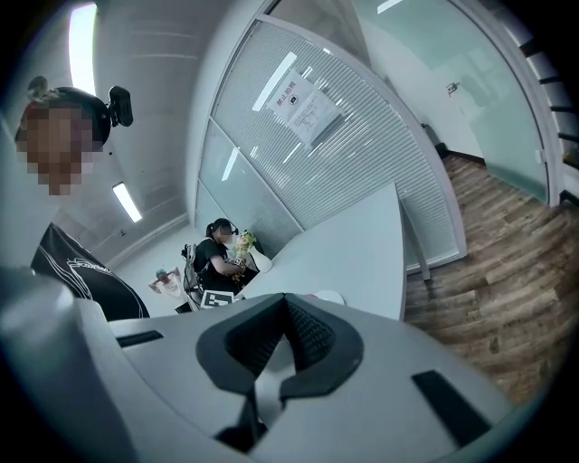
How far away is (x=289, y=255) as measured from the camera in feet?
2.95

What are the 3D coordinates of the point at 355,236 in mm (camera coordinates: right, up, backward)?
(254, -31, -497)

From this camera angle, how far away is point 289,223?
4.408 ft

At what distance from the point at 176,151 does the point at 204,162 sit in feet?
3.60

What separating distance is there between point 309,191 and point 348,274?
81.4cm

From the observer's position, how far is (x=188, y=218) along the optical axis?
3487mm

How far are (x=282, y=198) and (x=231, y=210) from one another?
3.255 feet

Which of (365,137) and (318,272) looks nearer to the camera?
(318,272)

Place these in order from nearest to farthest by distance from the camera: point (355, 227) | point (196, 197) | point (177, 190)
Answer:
1. point (355, 227)
2. point (196, 197)
3. point (177, 190)

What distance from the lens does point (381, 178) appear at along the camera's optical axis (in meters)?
0.71

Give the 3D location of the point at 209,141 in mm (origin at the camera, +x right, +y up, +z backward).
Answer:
(-980, 1070, -1377)

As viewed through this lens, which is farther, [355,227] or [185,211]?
[185,211]

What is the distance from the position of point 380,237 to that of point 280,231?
118.2 centimetres

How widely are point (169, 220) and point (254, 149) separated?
3.92m

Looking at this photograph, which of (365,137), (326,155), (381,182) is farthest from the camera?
(326,155)

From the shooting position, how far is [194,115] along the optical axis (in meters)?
1.25

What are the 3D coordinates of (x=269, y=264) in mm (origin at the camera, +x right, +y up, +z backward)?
(-140, -253, -934)

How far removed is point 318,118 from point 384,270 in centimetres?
90.0

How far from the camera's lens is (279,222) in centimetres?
142.1

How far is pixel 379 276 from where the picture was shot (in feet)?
0.86

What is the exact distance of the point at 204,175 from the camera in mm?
1835

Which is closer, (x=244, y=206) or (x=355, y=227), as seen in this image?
(x=355, y=227)

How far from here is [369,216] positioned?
1.770 feet
